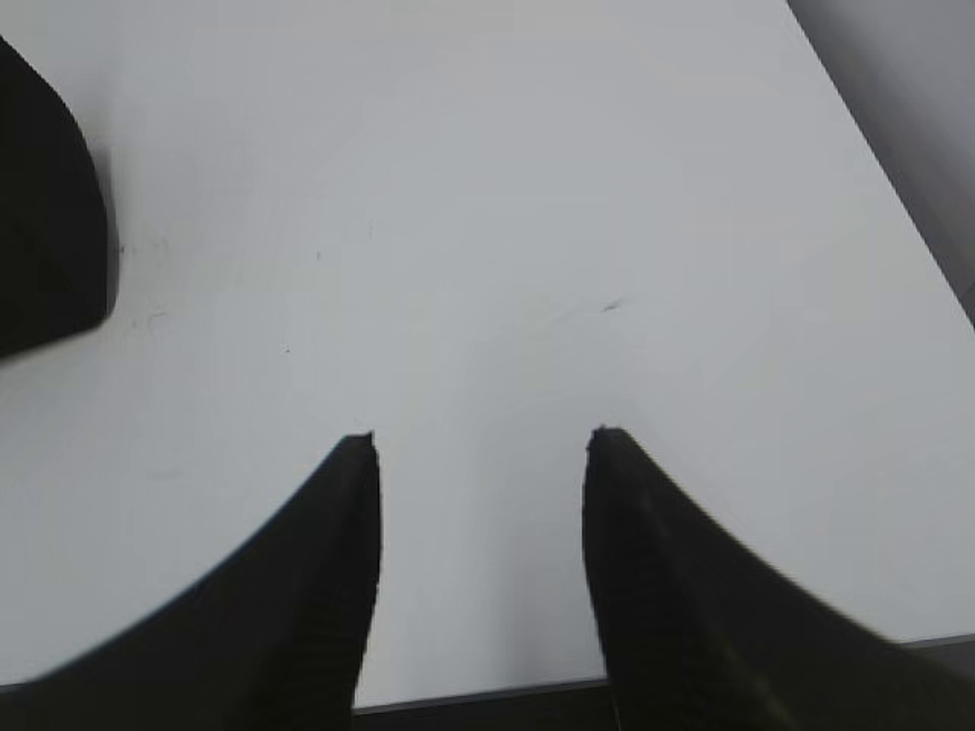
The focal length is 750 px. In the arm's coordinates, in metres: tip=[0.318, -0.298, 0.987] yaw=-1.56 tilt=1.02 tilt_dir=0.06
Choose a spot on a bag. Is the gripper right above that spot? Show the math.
Bag: pixel (46, 213)
Where the gripper would land: (517, 694)
Offset right in the image ≈ -0.217 m
Offset up in the image ≈ 0.206 m
Image right, in the arm's axes = (cos(yaw), sin(yaw)) = (cos(-1.56), sin(-1.56)) = (0.011, -1.000)
Image up, in the arm's axes = (-sin(yaw), cos(yaw)) = (1.000, 0.011)
Move = offset right × image right + offset up × image up = -0.217 × (0.011, -1.000) + 0.206 × (1.000, 0.011) = (0.204, 0.219) m
New position = tip + move = (0.318, -0.298) + (0.204, 0.219) = (0.522, -0.079) m
Distance to move = √(0.204² + 0.219²) = 0.299 m
Lined up (within 0.02 m)? 0.299 ≥ 0.02, so no
